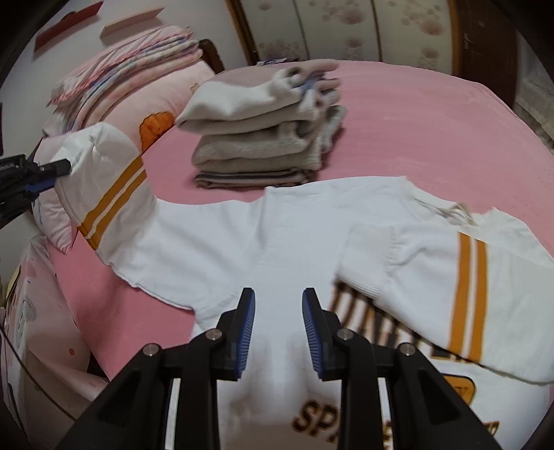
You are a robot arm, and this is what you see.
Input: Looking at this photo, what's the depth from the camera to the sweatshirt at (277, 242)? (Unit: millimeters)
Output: 244mm
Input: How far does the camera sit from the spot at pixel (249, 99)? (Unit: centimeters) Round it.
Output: 24cm
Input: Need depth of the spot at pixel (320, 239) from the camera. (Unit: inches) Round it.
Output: 9in
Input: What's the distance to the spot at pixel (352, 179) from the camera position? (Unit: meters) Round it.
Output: 0.27m
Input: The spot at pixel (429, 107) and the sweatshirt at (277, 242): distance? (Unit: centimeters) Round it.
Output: 59cm
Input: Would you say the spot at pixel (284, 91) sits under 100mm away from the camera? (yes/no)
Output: no
